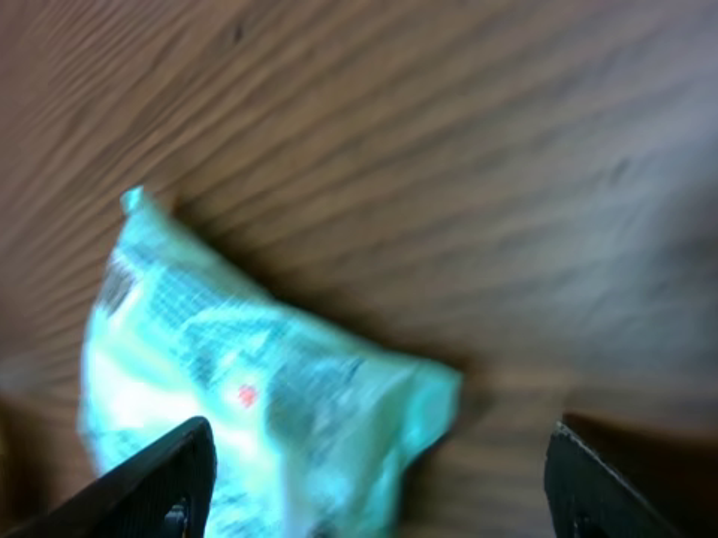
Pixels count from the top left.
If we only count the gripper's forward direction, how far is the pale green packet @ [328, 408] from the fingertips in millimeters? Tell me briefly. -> 13 millimeters.
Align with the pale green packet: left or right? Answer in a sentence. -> Pretty sure it's left.
